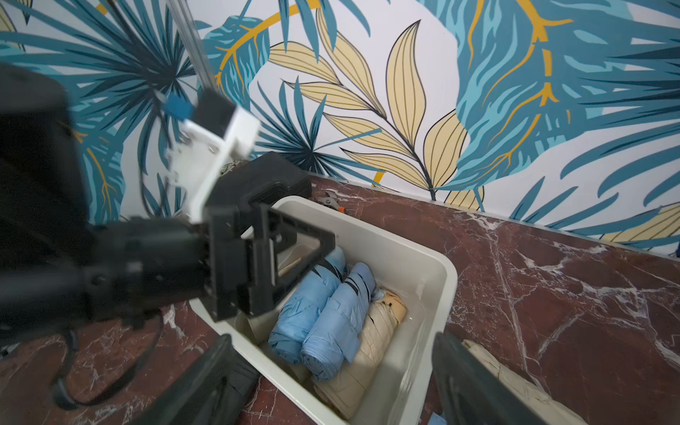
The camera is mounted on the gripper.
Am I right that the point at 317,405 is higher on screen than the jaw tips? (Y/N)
N
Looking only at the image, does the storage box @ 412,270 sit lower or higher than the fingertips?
higher
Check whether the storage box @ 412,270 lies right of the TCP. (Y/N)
Y
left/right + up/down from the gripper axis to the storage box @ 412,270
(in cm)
11.1 right, 14.2 down
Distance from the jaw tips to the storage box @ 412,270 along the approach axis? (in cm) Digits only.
21.2
